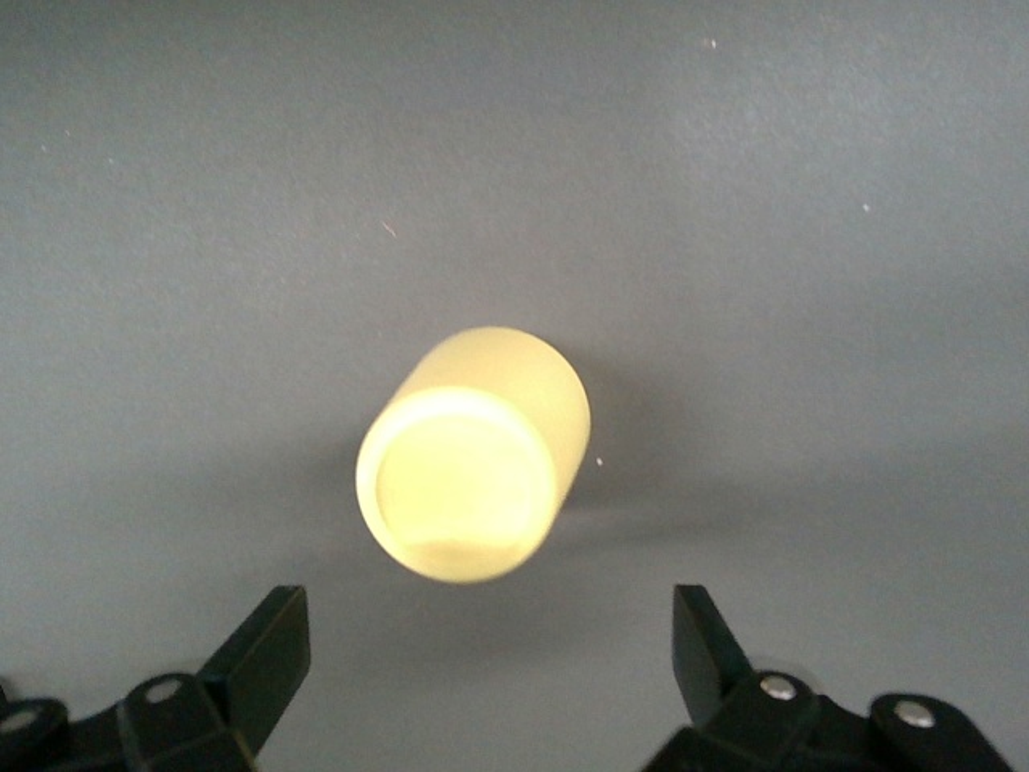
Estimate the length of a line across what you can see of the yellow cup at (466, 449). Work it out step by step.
Real size ≈ 5.6 cm
Edge pixels: (385, 408), (563, 498)
Apparent size = √((563 - 385)² + (498 - 408)²) = 199 px
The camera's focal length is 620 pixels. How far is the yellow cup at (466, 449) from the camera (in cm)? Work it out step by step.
Depth = focal length · real size / apparent size = 620 · 5.6 / 199 = 17.4 cm
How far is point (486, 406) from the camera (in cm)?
16.7
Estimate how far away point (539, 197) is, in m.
0.236
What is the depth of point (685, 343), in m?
0.241
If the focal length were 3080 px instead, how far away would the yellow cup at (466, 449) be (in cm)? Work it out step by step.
Depth = focal length · real size / apparent size = 3080 · 5.6 / 199 = 86.7 cm
